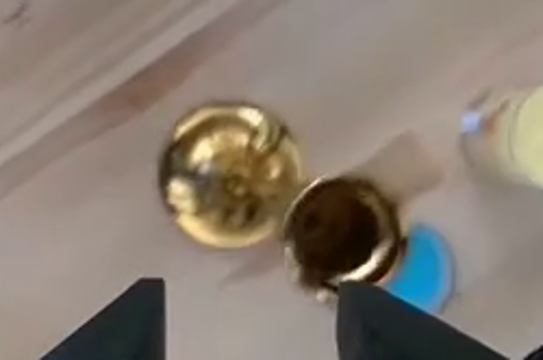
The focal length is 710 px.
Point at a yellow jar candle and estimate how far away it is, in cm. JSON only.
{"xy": [535, 129], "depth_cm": 30.4}
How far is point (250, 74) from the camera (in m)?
0.327
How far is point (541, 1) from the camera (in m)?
0.337
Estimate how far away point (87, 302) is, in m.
0.332
